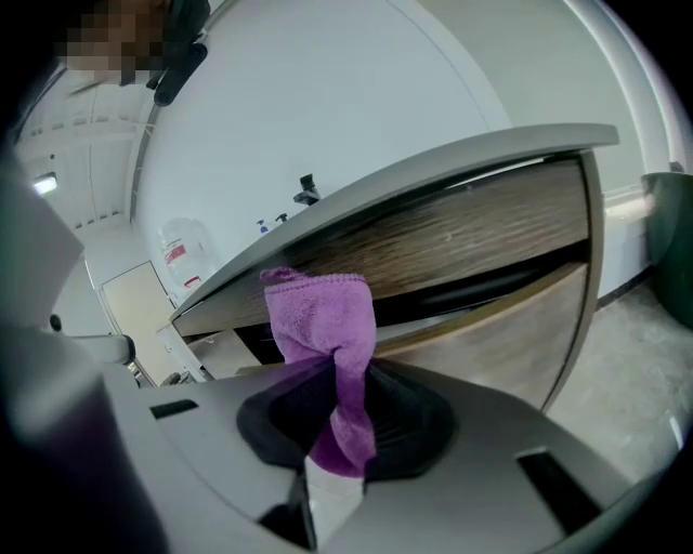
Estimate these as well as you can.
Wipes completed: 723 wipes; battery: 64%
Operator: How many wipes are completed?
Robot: 723 wipes have been completed.
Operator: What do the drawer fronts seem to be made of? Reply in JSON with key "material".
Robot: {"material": "wood or wood-look laminate"}
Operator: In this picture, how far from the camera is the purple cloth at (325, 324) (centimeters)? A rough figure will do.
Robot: Its depth is about 10 cm.
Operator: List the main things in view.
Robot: purple cloth, gripper, counter with drawers, pump bottles, faucet, green bin, door
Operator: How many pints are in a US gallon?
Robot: There are 8 pints in a US gallon.
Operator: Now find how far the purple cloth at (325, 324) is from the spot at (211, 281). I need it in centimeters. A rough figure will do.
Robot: About 14 cm, straight-line.
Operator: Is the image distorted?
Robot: Yes, strong fisheye distortion
